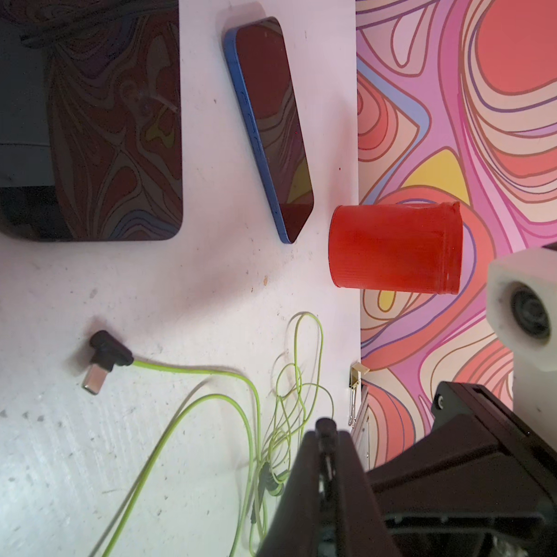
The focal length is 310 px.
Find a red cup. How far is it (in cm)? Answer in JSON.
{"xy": [395, 246], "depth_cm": 36.1}
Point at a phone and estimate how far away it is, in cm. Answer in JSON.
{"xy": [253, 43], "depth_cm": 20.5}
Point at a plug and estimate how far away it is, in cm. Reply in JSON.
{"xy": [113, 354], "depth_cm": 12.7}
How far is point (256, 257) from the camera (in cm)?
23.3
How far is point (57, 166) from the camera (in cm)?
10.5
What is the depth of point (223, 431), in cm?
20.4
